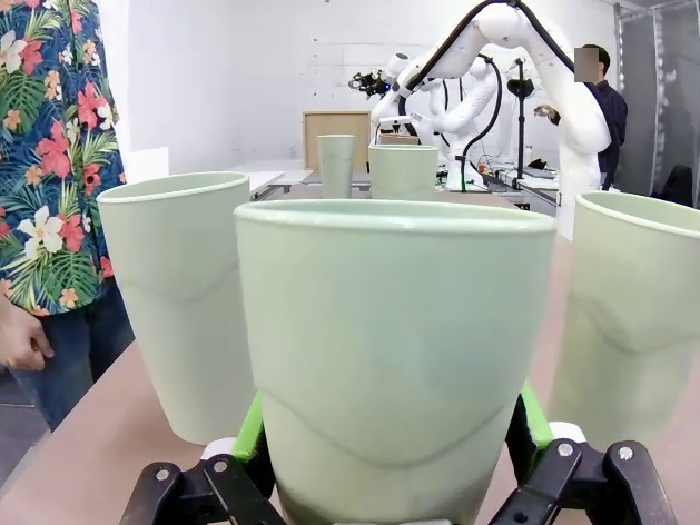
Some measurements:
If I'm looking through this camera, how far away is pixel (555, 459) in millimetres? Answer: About 79 mm.
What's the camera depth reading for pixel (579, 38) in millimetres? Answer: About 3388 mm.
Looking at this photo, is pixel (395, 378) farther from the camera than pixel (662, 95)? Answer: No.
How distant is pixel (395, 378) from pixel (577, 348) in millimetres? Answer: About 141 mm.
